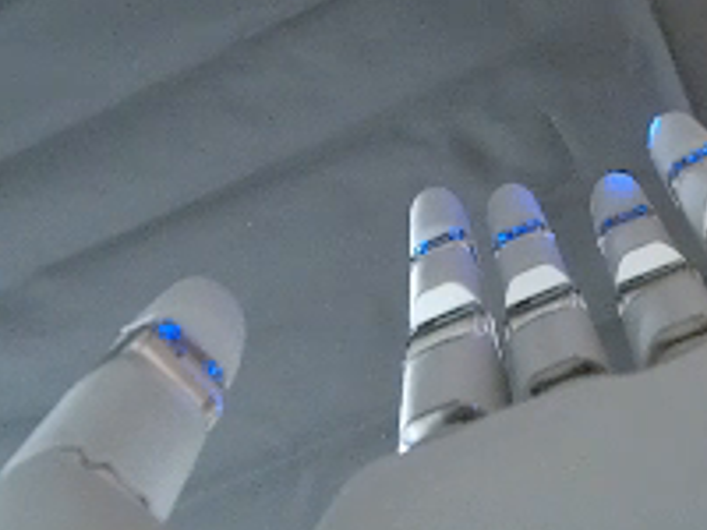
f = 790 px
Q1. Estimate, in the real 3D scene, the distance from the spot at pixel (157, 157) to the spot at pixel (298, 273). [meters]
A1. Somewhere around 0.131 m.

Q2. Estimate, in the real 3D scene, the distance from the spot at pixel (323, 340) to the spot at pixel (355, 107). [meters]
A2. Somewhere around 0.169 m.

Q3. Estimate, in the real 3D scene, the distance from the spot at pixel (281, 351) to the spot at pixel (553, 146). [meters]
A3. Somewhere around 0.257 m.

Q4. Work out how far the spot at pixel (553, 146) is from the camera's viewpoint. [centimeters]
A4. The spot at pixel (553, 146) sits about 57.5 cm away.

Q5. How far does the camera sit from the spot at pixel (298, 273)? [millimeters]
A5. About 638 mm from the camera.

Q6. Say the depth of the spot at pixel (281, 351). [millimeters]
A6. I'd say 655 mm.

